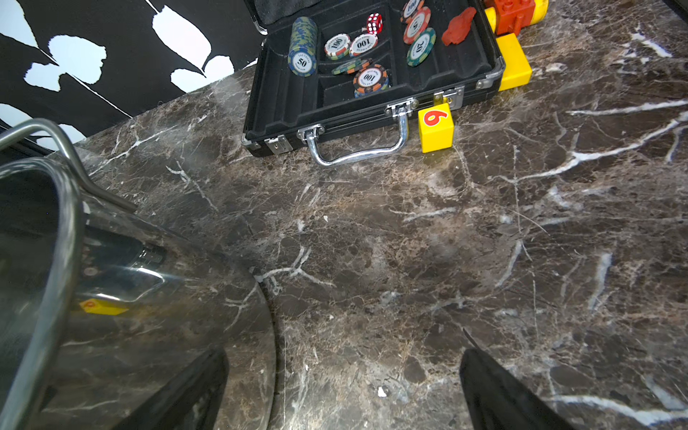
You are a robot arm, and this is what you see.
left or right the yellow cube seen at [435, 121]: Right.
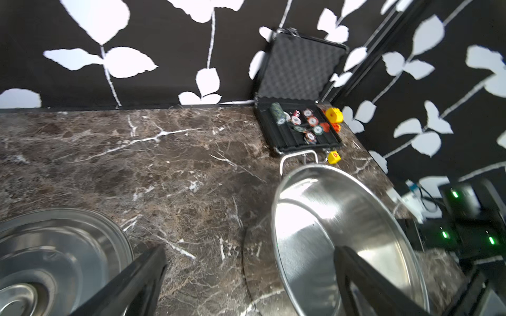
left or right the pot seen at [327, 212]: Right.
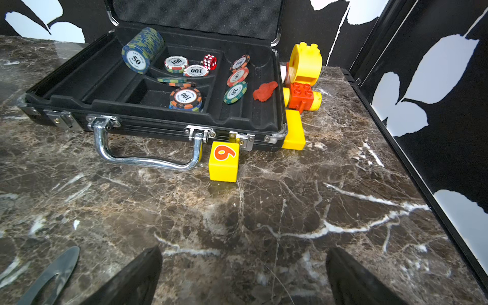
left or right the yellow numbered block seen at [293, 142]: Right.
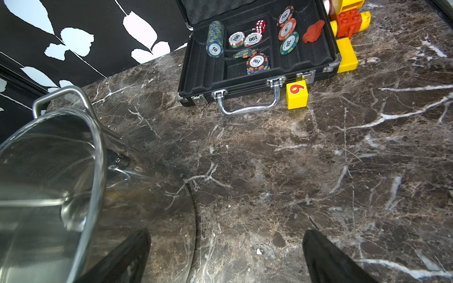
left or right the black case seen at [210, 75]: Left.
